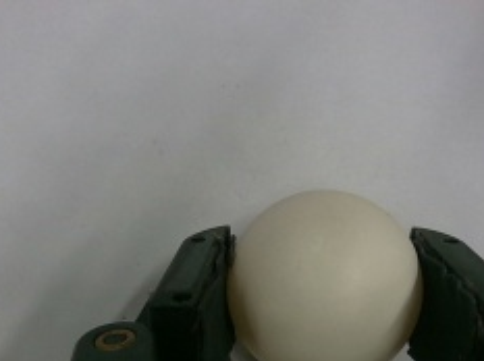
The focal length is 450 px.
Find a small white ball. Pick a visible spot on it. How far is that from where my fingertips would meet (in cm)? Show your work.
Where the fingertips would meet: pixel (317, 279), depth ≈ 11.4 cm
Small white ball: pixel (325, 279), depth ≈ 6.9 cm
Ahead = object depth − fingertip depth = 6.9 − 11.4 = -4.5 cm
Right of the fingertips ≈ -0.2 cm
Down from the fingertips ≈ -0.3 cm
Total distance = √(ahead² + right² + down²) = √((-4.5)² + (-0.2)² + (-0.3)²) = 4.5 cm
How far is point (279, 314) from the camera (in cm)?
7.1
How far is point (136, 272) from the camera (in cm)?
11.4
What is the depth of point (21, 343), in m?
0.107
